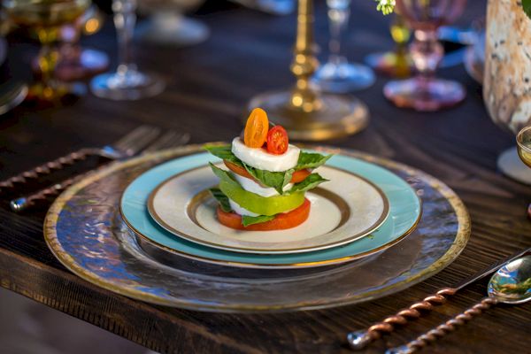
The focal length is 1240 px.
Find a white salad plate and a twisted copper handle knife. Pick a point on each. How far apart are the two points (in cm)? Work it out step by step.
White salad plate: at (319, 232), depth ≈ 94.6 cm
Twisted copper handle knife: at (419, 306), depth ≈ 88.0 cm
Difference across the image ≈ 8.4 cm
Depth difference = 94.6 - 88.0 = 6.6 cm
Total distance = sqrt(difference across the image^2 + depth difference^2) = sqrt(8.4^2 + 6.6^2) = 10.7 cm
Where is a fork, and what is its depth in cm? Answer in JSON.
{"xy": [60, 187], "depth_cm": 108.0}
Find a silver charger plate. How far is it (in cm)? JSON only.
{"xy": [235, 287], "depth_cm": 88.3}
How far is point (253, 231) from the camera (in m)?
0.948
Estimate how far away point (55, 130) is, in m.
1.268
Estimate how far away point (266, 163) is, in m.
0.937
